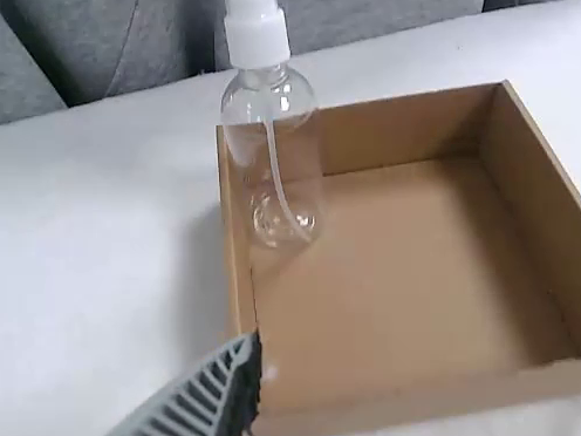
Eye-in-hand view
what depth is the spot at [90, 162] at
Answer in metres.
The camera is 0.372 metres from the spot at [90, 162].
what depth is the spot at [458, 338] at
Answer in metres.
It's roughly 0.262 metres from the lens.
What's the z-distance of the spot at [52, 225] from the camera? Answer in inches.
13.5 inches or so.
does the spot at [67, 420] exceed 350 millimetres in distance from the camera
No.
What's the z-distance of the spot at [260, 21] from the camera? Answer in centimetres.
Around 22.3 centimetres.
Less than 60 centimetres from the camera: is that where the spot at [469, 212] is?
Yes.
